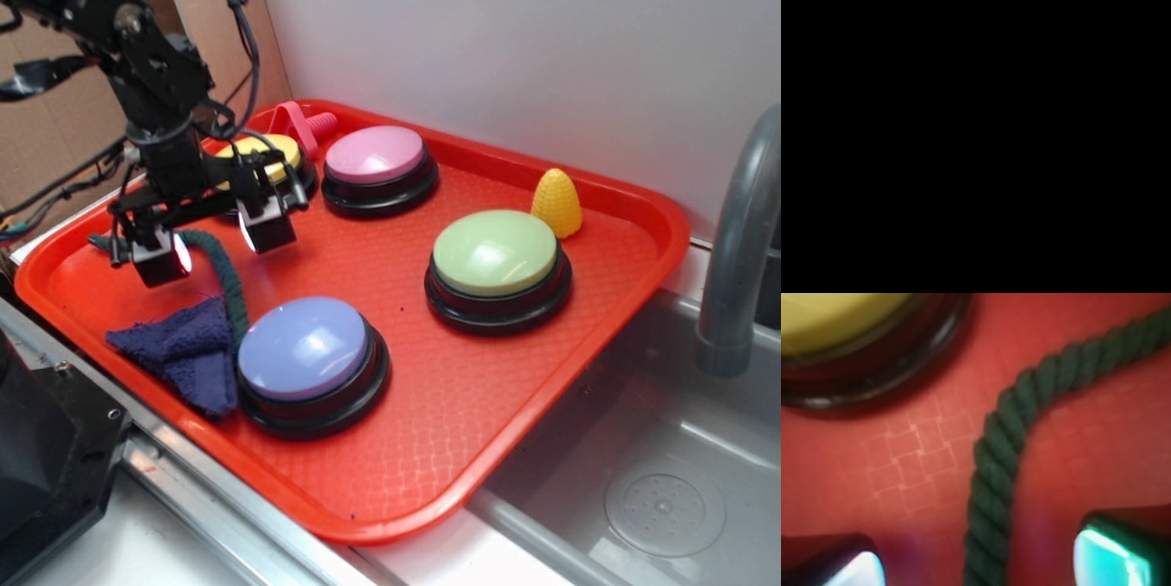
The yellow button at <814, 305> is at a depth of 5.9 cm.
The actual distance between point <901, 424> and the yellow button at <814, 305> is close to 3.9 cm.
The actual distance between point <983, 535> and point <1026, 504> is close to 1.7 cm.
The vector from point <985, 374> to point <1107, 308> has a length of 5.2 cm.
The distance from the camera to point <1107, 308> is 9.2 cm.
